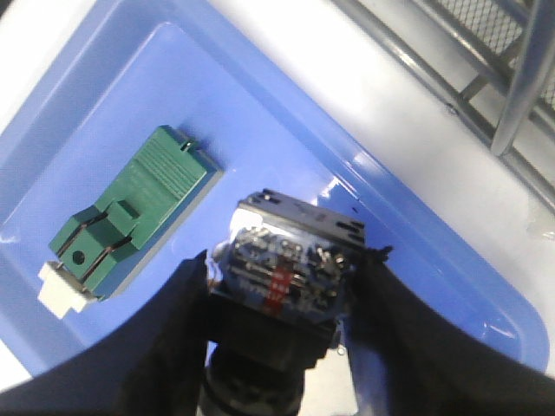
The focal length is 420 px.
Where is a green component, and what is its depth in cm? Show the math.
Pixel: (105, 240)
Opposite edges: (73, 274), (195, 147)
Apparent span = sqrt((195 - 73)^2 + (274 - 147)^2) = 176 px
Real span: about 10.5 cm
Distance = focal length * real span / apparent span = 420 * 10.5 / 176 = 25.1 cm
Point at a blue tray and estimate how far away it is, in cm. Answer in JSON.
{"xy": [145, 64], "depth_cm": 29.0}
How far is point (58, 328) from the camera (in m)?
0.310
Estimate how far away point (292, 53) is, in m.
0.271
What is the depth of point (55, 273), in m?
0.265
